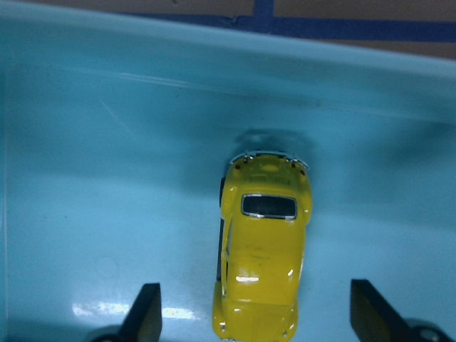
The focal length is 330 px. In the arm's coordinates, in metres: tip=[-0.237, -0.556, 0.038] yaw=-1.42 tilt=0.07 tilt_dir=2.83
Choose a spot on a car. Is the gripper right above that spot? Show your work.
Car: pixel (265, 187)
Where the gripper would land: (254, 292)
Error right in the picture ≈ 0.006 m
Error up in the picture ≈ 0.051 m
Picture right, in the arm's axes = (cos(yaw), sin(yaw)) = (cos(-1.42), sin(-1.42)) = (0.150, -0.989)
Picture up, in the arm's axes = (-sin(yaw), cos(yaw)) = (0.989, 0.150)
Move = error right × picture right + error up × picture up = 0.006 × (0.150, -0.989) + 0.051 × (0.989, 0.150) = (0.051, 0.002) m
Goal = tip + move = (-0.237, -0.556) + (0.051, 0.002) = (-0.186, -0.554) m
Distance to move = √(0.051² + 0.002²) = 0.051 m
Lined up (within 0.02 m)? 0.051 ≥ 0.02, so no
